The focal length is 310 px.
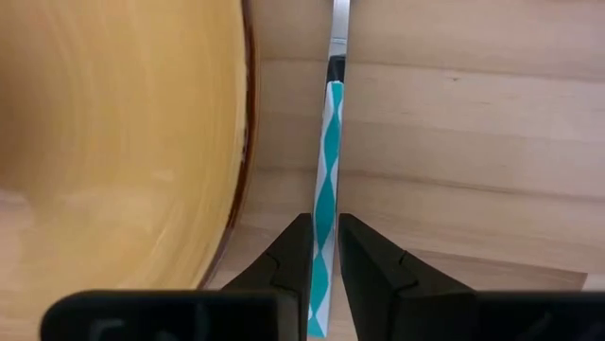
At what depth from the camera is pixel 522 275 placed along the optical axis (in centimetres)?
11.5

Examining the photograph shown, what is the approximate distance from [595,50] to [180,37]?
12.9 cm

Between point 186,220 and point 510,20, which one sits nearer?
point 510,20

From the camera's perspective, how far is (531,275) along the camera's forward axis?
0.11 m

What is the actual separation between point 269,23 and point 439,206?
3.48 inches

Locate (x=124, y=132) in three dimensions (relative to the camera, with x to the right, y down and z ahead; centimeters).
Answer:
(-6.7, -1.5, 11.6)

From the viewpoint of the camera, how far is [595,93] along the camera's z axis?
94 millimetres

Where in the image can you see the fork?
(325, 170)

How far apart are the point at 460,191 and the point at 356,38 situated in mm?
65

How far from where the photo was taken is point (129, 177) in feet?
0.40

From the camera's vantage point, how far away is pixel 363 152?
0.11 m

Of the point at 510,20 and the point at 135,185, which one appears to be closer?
the point at 510,20

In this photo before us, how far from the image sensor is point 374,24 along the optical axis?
3.85 inches

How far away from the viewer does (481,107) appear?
0.10 metres

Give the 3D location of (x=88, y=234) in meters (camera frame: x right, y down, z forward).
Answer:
(-0.092, 0.027, 0.132)

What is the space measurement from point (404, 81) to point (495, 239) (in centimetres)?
6.7

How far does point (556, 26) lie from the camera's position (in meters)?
0.09
